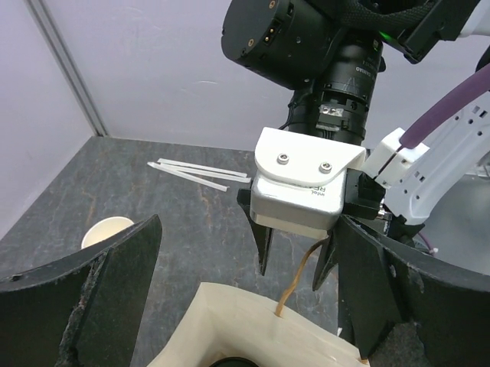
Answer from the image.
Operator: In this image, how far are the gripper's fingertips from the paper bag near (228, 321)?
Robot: 7.4 inches in a straight line.
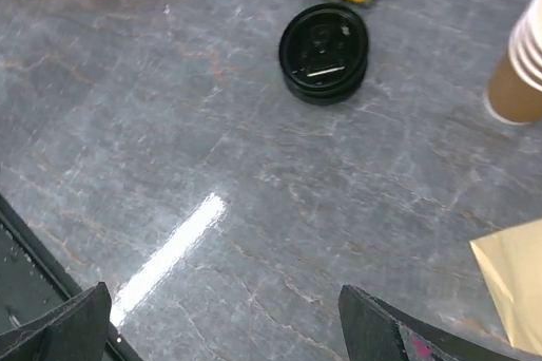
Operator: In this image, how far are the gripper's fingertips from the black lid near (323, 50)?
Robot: 14.6 inches in a straight line.
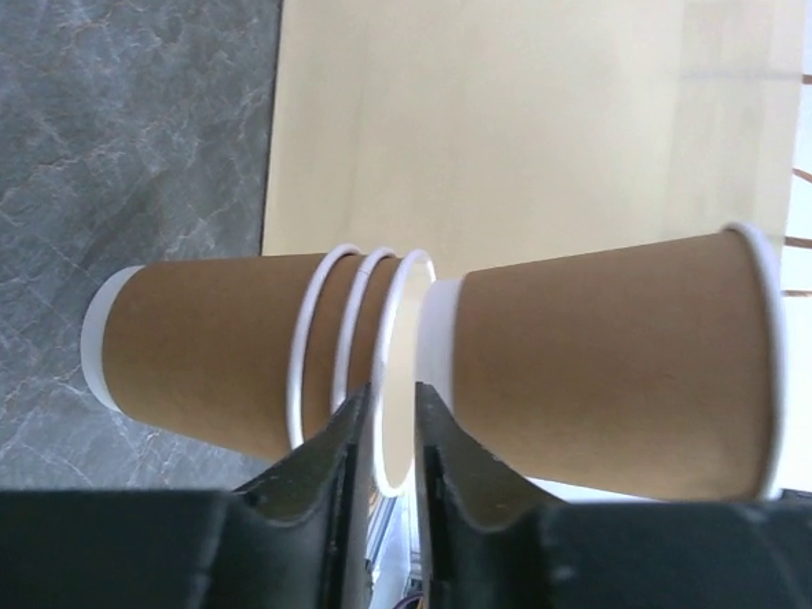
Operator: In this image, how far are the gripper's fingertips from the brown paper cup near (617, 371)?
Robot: 2.4 inches in a straight line.
